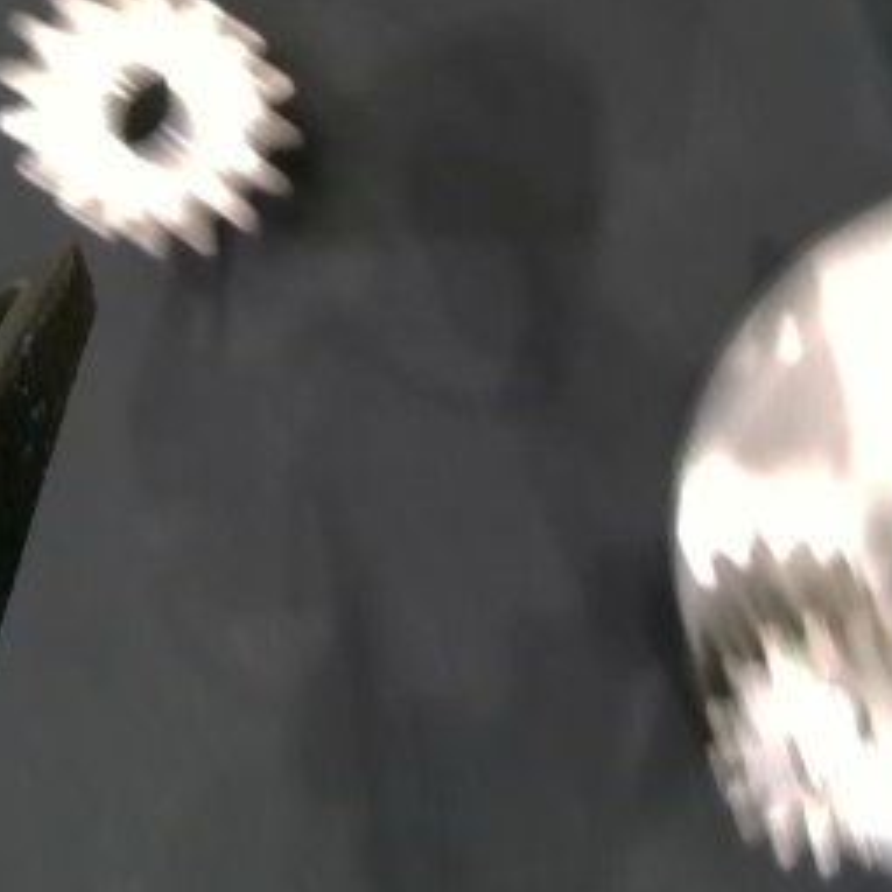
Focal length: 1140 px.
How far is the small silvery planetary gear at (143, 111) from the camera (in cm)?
19.0
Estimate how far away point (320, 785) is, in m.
0.231
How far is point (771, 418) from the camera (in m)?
0.213
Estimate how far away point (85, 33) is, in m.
0.185
